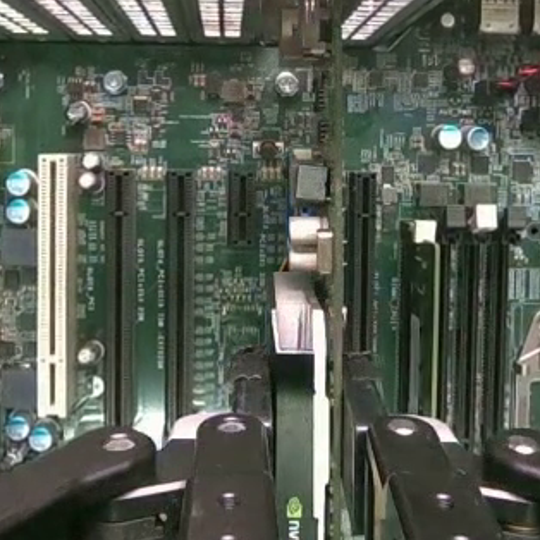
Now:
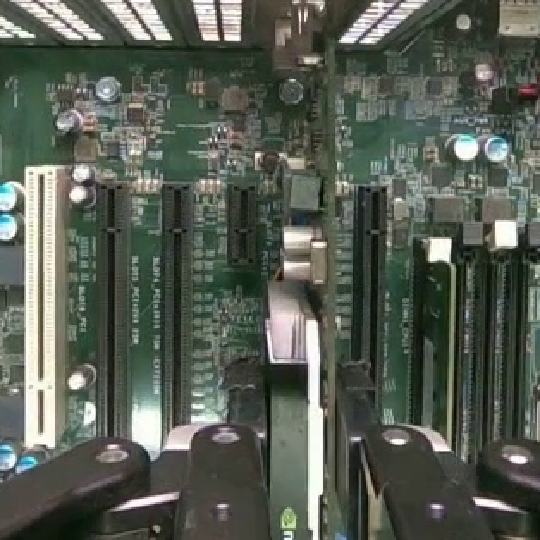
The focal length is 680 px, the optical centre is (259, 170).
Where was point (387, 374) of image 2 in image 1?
[377, 349]
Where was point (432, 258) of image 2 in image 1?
[418, 239]
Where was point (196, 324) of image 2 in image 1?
[198, 302]
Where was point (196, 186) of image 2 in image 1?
[198, 173]
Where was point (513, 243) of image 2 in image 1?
[493, 225]
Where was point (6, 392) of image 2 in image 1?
[18, 367]
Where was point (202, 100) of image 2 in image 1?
[203, 92]
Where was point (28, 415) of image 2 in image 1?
[40, 387]
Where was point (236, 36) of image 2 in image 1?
[236, 33]
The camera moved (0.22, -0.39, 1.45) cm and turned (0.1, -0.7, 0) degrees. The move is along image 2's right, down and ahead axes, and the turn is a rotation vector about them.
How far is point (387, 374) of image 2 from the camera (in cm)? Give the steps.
Match in image 1: (377, 349)
Lens distortion: small
With the camera's turn undone = (377, 349) rotated by (-0.1, 0.7, 0) degrees = (386, 351)
Shift in y = 351 - 374 = -23 px
Pixels from centre = 351 - 170 = 181 px
Depth = (focal length × move down - pixels from centre × move ahead) / shift = (680 × (-0.39) - 181 × 1.45) / (-23) = (-265.2 - 262.45) / (-23) = -527.65 / (-23) = 22.9 cm
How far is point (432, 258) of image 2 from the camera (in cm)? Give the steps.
Match in image 1: (418, 239)
Lens distortion: small
With the camera's turn undone = (418, 239) rotated by (-0.1, 0.7, 0) degrees = (427, 240)
Shift in y = 240 - 258 = -18 px
Pixels from centre = 240 - 170 = 70 px
Depth = (focal length × move down - pixels from centre × move ahead) / shift = (680 × (-0.39) - 70 × 1.45) / (-18) = (-265.2 - 101.5) / (-18) = -366.7 / (-18) = 20.4 cm
